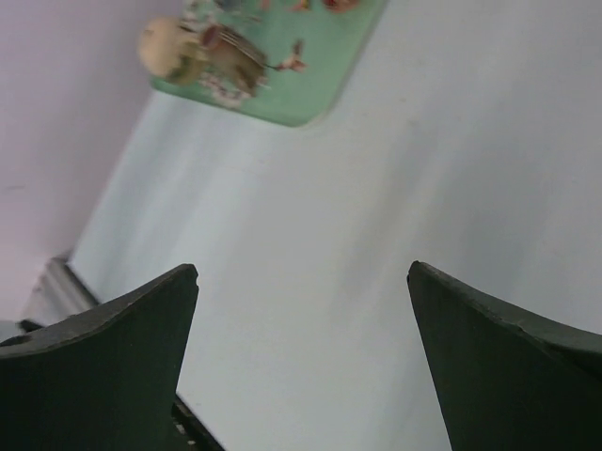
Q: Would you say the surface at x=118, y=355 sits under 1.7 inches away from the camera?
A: Nope.
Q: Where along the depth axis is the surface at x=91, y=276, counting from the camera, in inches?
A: 26.5 inches.
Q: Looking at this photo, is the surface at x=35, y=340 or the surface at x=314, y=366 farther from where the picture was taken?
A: The surface at x=314, y=366.
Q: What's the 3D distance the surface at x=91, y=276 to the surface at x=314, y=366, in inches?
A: 19.6 inches.
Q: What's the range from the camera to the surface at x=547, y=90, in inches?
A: 13.4 inches.
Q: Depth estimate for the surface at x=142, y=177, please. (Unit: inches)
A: 26.3 inches.
